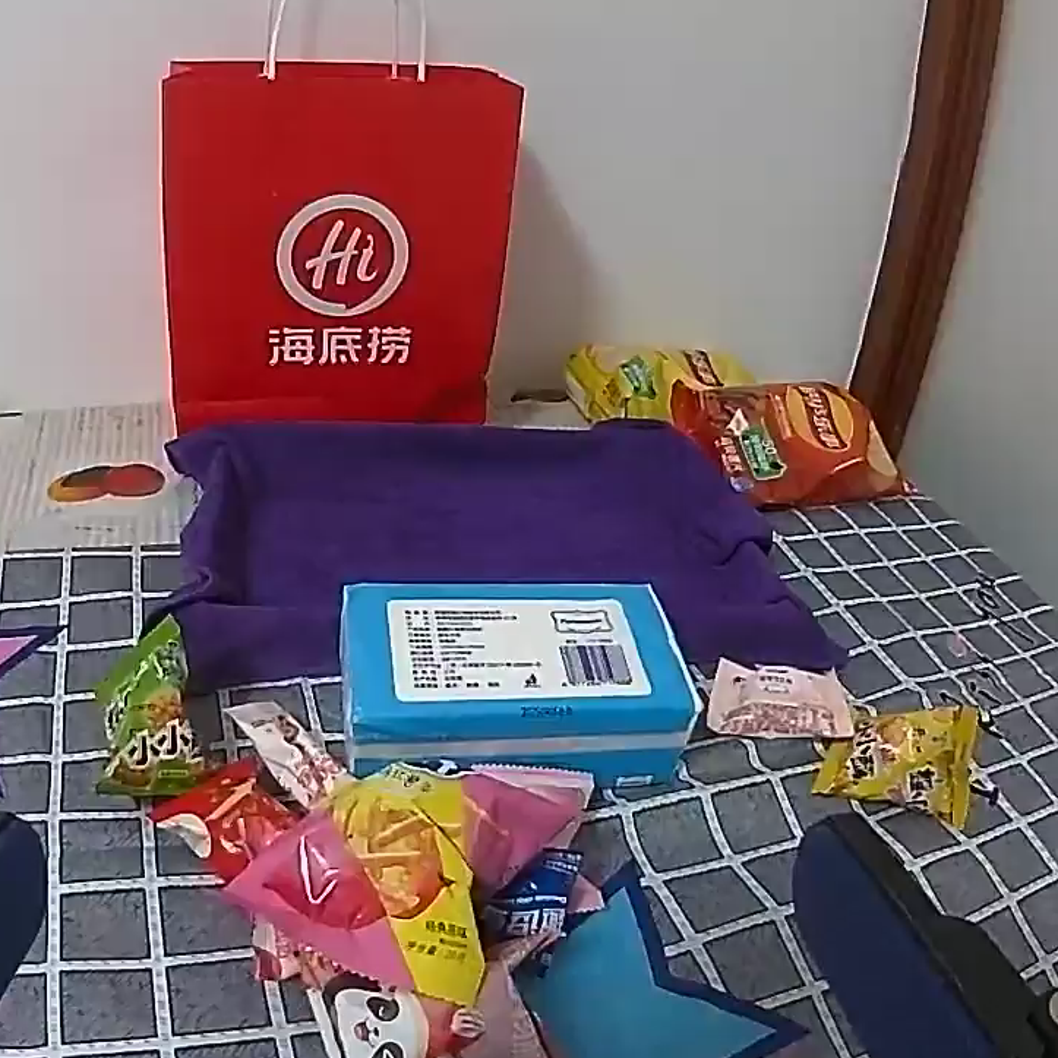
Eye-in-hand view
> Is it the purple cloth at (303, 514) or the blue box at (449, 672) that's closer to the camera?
the blue box
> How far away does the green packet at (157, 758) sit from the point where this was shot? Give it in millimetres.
367 millimetres
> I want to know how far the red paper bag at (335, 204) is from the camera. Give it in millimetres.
529 millimetres
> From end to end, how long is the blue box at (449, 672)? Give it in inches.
6.2 inches
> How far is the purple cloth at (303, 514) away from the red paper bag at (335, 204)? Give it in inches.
7.9 inches
